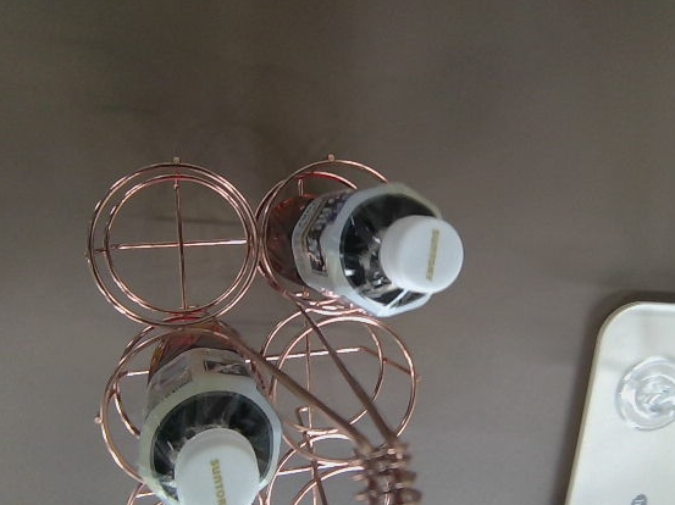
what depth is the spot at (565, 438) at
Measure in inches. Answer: About 18.7 in.
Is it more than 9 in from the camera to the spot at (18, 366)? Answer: Yes.
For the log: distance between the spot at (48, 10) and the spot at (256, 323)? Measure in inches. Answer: About 10.1 in.
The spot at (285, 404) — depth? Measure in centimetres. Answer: About 45.3 cm.
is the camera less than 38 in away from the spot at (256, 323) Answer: Yes.
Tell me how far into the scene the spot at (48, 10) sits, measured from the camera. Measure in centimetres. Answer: About 38.2 cm.
